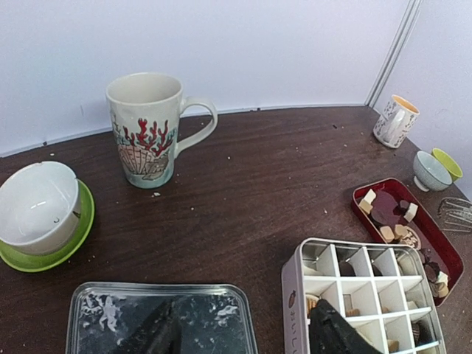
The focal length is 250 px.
If x were measured rightward from the left edge, which of the patterned mug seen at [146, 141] and the image centre would have the higher x, the centre or the object? The centre.
After mirroring the image top-to-bottom, is the white divided box seen at [394, 302] on the right or left side? Right.
